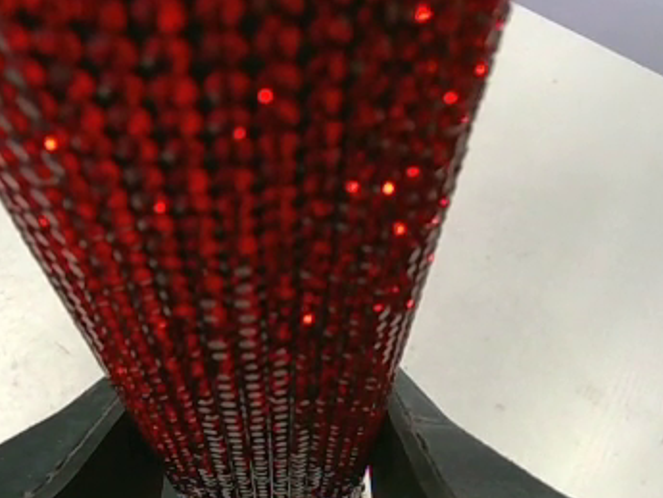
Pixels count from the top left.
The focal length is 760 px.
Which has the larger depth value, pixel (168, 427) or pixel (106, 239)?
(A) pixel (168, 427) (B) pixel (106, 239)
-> (A) pixel (168, 427)
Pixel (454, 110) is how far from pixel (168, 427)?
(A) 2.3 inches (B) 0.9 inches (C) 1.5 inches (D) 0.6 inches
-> (A) 2.3 inches
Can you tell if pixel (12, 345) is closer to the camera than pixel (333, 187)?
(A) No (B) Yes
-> (A) No
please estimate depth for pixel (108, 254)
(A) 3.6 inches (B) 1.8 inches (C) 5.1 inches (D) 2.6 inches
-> (D) 2.6 inches
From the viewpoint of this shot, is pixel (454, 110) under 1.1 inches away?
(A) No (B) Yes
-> (A) No
